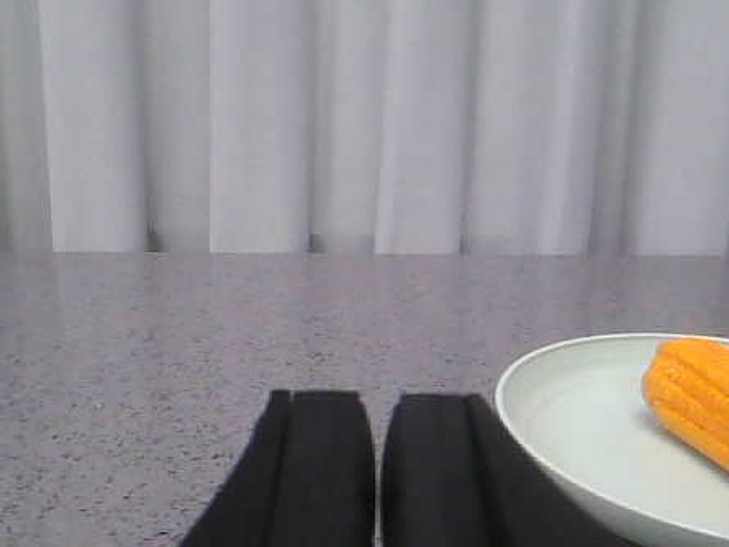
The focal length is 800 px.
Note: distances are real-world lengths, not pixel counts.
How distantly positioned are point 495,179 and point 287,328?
0.928 ft

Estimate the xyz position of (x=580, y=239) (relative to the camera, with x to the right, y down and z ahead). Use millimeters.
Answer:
(199, -31, 736)

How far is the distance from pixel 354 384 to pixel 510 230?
342 mm

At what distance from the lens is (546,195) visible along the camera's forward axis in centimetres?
72.2

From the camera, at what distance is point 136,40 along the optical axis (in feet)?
2.27

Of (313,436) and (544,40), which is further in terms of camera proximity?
(544,40)

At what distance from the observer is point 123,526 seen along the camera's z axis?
0.31 metres

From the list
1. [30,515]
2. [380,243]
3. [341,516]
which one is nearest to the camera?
[341,516]

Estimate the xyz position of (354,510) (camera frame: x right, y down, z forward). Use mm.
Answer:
(-1, 25, 87)

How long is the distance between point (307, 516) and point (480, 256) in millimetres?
657

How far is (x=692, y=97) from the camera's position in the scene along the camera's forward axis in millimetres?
697

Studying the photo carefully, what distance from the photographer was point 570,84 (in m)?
0.69

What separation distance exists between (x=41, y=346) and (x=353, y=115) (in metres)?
0.34

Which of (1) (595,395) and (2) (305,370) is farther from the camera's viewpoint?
(2) (305,370)

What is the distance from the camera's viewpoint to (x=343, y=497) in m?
0.09

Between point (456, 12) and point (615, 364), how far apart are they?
0.37m

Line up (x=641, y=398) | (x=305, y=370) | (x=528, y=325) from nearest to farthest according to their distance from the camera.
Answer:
1. (x=641, y=398)
2. (x=305, y=370)
3. (x=528, y=325)

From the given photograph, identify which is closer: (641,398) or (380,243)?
(641,398)

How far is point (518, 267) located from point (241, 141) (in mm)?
265

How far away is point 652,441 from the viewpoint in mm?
373

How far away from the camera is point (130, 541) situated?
30.3cm

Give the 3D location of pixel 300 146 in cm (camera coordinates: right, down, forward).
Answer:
(-5.7, -11.2, 71.1)

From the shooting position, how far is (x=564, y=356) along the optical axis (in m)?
0.43
